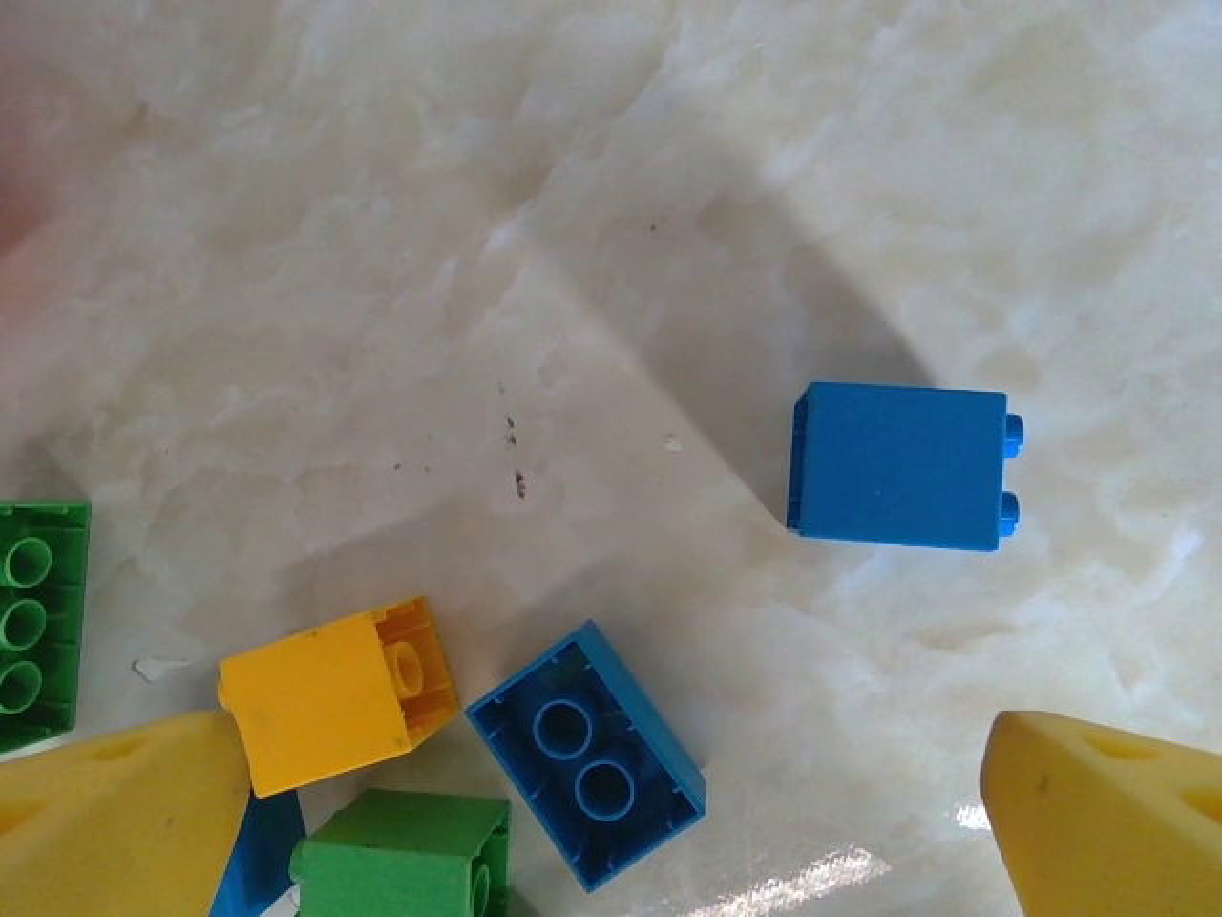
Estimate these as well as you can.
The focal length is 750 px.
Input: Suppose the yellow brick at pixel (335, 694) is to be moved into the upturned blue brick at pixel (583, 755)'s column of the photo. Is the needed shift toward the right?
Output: yes
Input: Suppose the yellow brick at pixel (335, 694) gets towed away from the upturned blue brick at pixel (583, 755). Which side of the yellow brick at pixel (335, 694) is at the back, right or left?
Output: right
